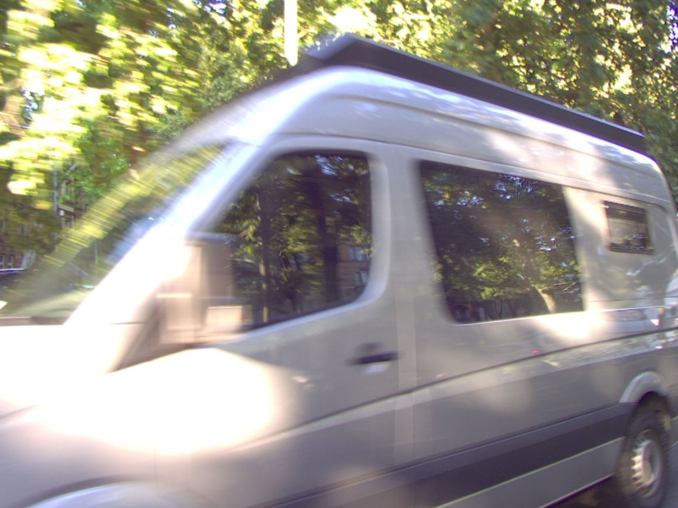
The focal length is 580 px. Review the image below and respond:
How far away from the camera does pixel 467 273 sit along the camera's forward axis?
2.81 m

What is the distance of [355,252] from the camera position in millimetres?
2771

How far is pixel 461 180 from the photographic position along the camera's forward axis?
2.94 meters

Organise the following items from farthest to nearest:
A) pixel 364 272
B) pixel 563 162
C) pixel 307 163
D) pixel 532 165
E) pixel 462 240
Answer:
pixel 563 162 → pixel 532 165 → pixel 307 163 → pixel 462 240 → pixel 364 272

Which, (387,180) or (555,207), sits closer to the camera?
(387,180)

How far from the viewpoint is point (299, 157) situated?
2629 millimetres

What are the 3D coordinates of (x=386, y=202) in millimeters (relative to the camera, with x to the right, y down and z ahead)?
(213, -221, 2597)

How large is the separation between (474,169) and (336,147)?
857mm

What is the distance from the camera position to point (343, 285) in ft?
7.70

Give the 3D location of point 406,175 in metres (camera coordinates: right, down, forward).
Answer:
(0.31, -0.35, 2.73)

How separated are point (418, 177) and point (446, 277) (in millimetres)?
476

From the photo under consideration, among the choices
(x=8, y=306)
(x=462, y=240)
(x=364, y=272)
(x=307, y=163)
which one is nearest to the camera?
(x=8, y=306)

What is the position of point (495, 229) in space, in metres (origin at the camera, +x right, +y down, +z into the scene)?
(0.82, -0.12, 3.04)

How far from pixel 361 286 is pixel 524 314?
3.42 feet

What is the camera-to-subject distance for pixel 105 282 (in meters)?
1.86

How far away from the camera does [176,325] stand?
3.70 m

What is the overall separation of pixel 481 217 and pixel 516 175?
436mm

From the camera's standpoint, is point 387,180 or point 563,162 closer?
point 387,180

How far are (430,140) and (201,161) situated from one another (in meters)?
1.15

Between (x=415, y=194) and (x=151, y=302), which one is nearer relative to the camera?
(x=151, y=302)

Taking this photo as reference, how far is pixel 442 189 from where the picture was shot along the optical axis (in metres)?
2.92

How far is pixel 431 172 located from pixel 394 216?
1.29 feet

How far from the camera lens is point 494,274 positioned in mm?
2969
